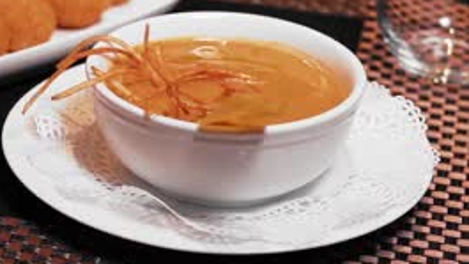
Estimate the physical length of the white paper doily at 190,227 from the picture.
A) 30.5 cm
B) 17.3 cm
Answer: B)
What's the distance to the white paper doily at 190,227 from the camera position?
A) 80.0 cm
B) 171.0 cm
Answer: A)
